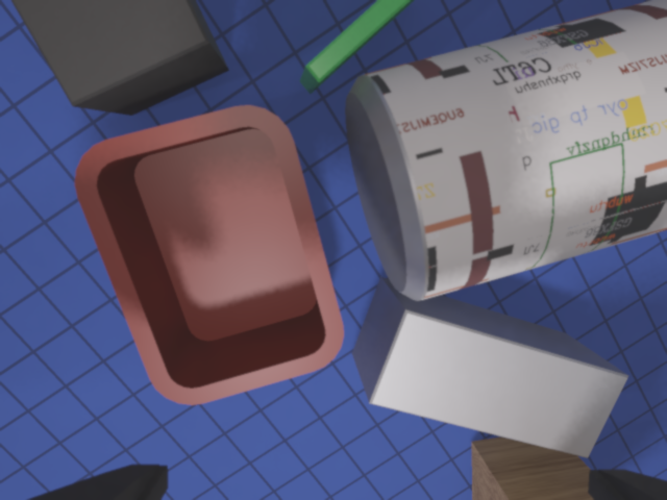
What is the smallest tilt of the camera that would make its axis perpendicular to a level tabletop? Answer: About 15°
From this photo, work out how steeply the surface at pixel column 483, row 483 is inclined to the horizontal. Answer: About 90°
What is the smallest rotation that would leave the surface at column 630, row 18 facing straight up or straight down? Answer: About 63°
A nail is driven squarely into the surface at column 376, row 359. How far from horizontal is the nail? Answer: About 0°
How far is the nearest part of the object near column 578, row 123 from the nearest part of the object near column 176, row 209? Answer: About 2.1 cm
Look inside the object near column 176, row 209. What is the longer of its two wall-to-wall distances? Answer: About 7.7 cm
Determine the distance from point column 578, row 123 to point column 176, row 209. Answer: About 13.6 cm
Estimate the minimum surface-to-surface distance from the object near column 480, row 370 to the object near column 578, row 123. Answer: About 0.4 cm
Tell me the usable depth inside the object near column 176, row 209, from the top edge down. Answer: About 3.8 cm
